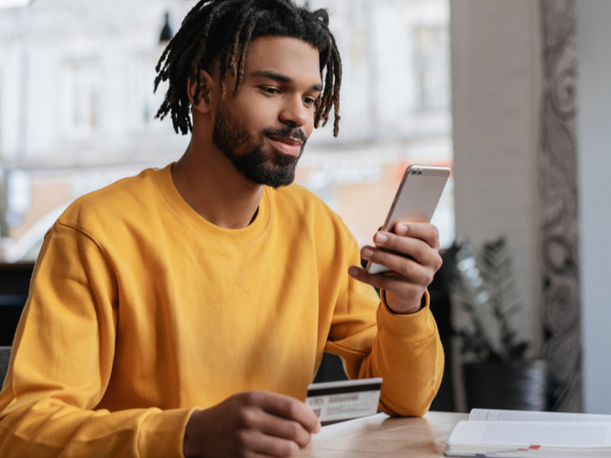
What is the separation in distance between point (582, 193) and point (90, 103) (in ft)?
10.4

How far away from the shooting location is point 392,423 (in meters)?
1.03

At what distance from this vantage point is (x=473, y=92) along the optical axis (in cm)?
316

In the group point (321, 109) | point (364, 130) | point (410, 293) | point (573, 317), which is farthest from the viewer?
point (364, 130)

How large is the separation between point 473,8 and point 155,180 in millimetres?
2500

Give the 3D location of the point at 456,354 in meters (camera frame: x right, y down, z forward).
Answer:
(0.68, 0.56, 3.03)

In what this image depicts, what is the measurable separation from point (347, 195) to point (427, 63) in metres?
0.88

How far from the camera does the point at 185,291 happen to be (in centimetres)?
103

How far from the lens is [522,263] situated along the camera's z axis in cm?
304

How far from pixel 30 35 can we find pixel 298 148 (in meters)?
4.00

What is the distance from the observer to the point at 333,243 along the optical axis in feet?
4.13

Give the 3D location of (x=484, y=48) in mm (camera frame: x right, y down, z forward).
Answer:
(830, -840, 3141)

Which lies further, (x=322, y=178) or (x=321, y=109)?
(x=322, y=178)

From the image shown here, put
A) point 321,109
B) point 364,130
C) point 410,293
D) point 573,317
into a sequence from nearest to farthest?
point 410,293
point 321,109
point 573,317
point 364,130

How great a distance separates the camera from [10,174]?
452 centimetres

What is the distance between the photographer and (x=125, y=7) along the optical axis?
4395 mm

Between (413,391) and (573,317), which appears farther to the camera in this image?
(573,317)

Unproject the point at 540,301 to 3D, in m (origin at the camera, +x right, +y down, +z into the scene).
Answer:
(1.04, 0.32, 2.98)

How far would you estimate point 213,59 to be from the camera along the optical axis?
3.78ft

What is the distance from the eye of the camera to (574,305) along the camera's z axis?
2.89 m

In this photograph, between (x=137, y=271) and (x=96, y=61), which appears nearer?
(x=137, y=271)

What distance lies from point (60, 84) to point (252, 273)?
154 inches

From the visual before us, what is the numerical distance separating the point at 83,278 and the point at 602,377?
8.50 ft
